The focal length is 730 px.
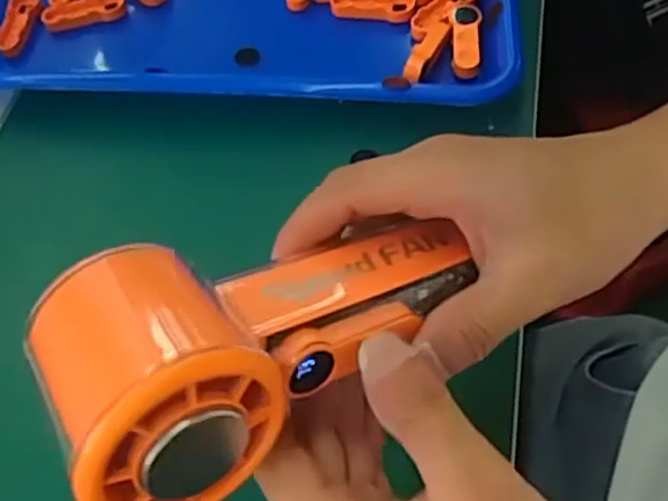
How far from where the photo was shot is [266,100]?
384 millimetres

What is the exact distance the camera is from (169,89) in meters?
0.389

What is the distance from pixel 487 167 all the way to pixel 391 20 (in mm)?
220

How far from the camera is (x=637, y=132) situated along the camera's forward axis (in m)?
0.267

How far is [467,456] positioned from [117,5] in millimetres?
351

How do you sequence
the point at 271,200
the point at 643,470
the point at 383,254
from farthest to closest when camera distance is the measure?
the point at 271,200, the point at 643,470, the point at 383,254

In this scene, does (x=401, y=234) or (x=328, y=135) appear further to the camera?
(x=328, y=135)

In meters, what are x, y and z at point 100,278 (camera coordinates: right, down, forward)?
(-0.065, 0.007, 0.205)

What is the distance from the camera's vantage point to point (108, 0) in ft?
1.435

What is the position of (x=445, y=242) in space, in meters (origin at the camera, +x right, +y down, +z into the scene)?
(0.039, -0.003, 0.257)

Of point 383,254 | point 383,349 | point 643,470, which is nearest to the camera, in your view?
point 383,349

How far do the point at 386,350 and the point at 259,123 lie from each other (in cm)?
20.1

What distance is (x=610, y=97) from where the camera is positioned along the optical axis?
1.056m

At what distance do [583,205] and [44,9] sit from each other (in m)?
0.354

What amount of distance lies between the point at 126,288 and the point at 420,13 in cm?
28.6

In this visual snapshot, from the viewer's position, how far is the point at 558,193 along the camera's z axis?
0.791ft

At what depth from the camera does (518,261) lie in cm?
23.4

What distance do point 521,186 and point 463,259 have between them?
32mm

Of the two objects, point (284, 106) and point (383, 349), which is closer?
point (383, 349)

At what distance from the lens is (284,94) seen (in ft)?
1.251

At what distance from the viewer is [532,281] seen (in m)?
0.234

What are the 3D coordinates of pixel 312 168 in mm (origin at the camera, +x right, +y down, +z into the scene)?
(-12, -45, 394)

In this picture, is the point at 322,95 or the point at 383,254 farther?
the point at 322,95
